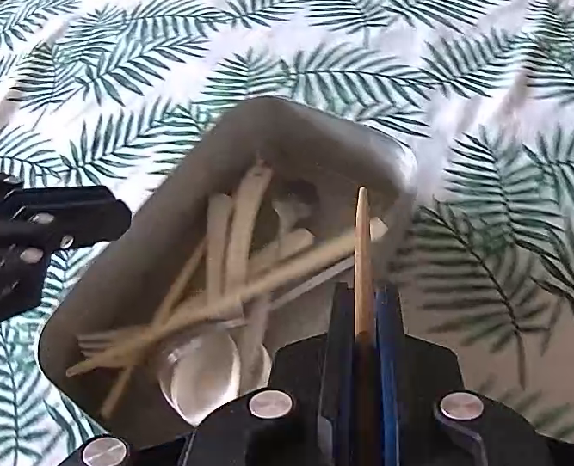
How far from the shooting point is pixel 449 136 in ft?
1.16

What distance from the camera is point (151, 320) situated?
298 millimetres

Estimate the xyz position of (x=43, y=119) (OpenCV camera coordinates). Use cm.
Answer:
(-21.5, -9.1, 42.0)

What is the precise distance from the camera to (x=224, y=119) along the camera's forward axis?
31.2cm

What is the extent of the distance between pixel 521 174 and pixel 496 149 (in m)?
0.03

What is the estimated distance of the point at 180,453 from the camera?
8.2 cm

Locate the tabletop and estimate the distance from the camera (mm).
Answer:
(540,73), 379 mm

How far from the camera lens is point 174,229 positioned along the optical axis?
0.31m

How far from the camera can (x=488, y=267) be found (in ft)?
0.96

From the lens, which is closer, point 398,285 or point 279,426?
point 279,426

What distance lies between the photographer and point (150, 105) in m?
0.41

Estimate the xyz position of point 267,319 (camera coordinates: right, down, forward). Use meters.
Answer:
(-0.011, 0.047, 0.287)

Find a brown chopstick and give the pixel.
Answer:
[361, 262]

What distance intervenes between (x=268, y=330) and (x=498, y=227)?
15.2cm

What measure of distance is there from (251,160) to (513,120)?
0.19 metres

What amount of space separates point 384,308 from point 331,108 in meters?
0.28

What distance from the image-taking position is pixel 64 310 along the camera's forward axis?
0.25 metres

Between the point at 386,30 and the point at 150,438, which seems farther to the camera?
the point at 386,30

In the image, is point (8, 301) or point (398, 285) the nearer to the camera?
point (8, 301)
